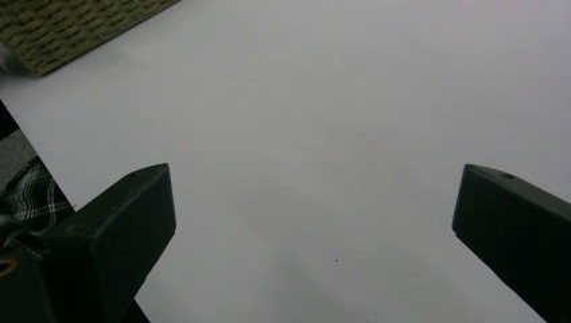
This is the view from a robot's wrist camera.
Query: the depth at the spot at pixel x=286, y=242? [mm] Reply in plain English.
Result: The spot at pixel x=286, y=242 is at a depth of 201 mm.
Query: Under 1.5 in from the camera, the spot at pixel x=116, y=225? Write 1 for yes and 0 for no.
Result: 0
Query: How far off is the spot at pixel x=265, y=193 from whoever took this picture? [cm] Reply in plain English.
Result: The depth of the spot at pixel x=265, y=193 is 22.6 cm.
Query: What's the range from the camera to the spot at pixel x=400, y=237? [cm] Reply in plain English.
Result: The spot at pixel x=400, y=237 appears at a camera distance of 19.3 cm.
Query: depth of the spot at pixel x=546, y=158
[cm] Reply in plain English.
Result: Along the camera's viewing axis, the spot at pixel x=546, y=158 is 21.0 cm out.
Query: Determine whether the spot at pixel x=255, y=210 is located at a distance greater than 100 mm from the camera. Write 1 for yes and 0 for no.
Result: 1
